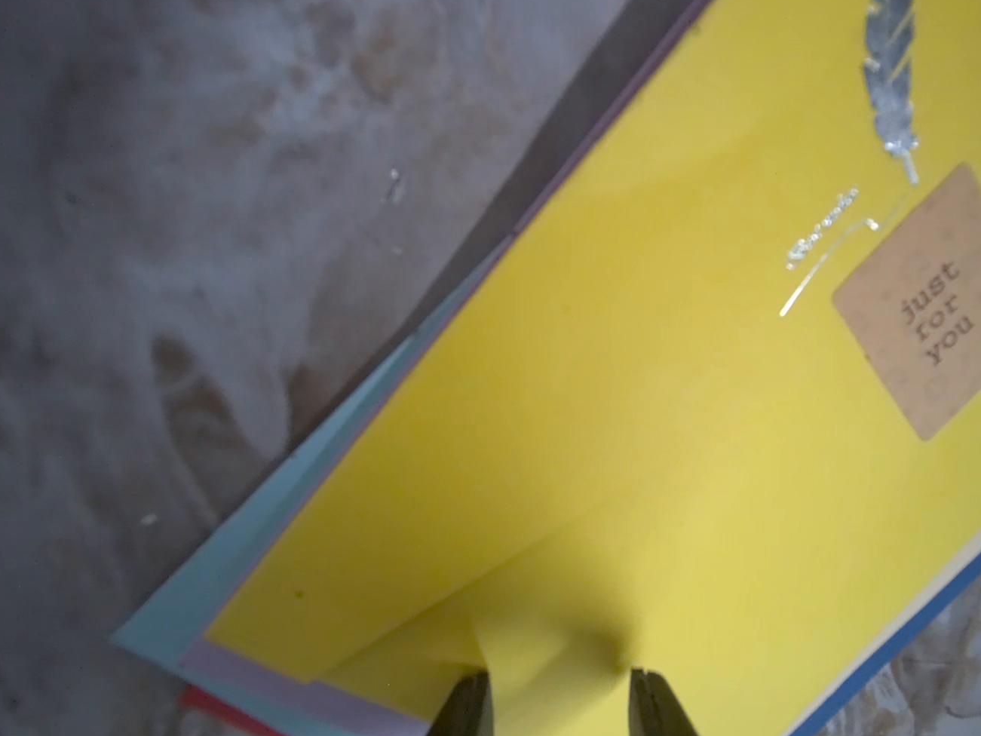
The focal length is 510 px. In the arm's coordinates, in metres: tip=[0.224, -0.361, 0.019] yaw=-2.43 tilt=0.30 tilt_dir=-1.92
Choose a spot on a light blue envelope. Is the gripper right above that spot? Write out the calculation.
Light blue envelope: at (183, 606)
Spot straight below the gripper: (561, 699)
Gap right in the picture ≈ -0.058 m
Gap up in the picture ≈ 0.028 m
Picture right, in the arm's axes = (cos(yaw), sin(yaw)) = (cos(-2.43), sin(-2.43)) = (-0.757, -0.653)
Picture up, in the arm's axes = (-sin(yaw), cos(yaw)) = (0.653, -0.757)
Move = gap right × picture right + gap up × picture up = -0.058 × (-0.757, -0.653) + 0.028 × (0.653, -0.757) = (0.062, 0.017) m
Target = tip + move = (0.224, -0.361) + (0.062, 0.017) = (0.286, -0.344) m
Distance to move = √(0.062² + 0.017²) = 0.064 m
Lined up (within 0.02 m)? 0.064 ≥ 0.02, so no
